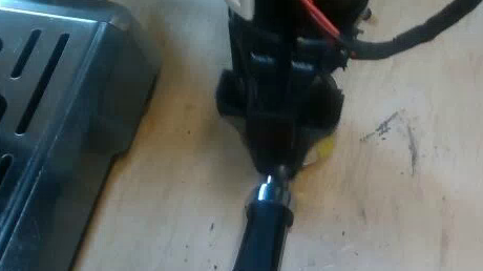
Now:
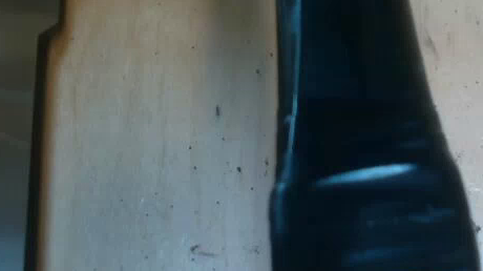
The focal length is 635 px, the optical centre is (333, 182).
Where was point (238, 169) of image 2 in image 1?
[215, 267]
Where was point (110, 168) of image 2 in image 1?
[130, 248]
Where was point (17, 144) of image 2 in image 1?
[79, 216]
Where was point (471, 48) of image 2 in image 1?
[389, 223]
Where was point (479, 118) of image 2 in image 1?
[384, 268]
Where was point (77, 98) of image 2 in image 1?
[122, 199]
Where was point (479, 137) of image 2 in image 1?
out of view
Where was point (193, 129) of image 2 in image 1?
[192, 235]
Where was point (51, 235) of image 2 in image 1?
out of view
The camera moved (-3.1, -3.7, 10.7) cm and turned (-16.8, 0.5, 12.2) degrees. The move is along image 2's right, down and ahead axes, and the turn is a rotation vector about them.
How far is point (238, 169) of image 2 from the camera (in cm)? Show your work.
Same point in image 1: (215, 267)
Lens distortion: small
Without the rotation = (215, 267) rotated by (16.8, -0.5, -12.2) degrees = (210, 105)
Shift in y = 105 - 169 = -64 px
Pixels from centre = 105 - 182 = -77 px
Depth = (focal length * move down - pixels from centre * move ahead) / shift = (635 * (-3.7) - (-77) * 10.7) / (-64) = (-2349.5 - (-823.9)) / (-64) = -1525.6 / (-64) = 23.8 cm
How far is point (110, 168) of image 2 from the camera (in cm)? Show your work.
Same point in image 1: (130, 248)
Lens distortion: small
Without the rotation = (130, 248) rotated by (16.8, -0.5, -12.2) degrees = (122, 104)
Shift in y = 104 - 168 = -64 px
Pixels from centre = 104 - 182 = -78 px
Depth = (focal length * move down - pixels from centre * move ahead) / shift = (635 * (-3.7) - (-78) * 10.7) / (-64) = (-2349.5 - (-834.6)) / (-64) = -1514.9 / (-64) = 23.7 cm
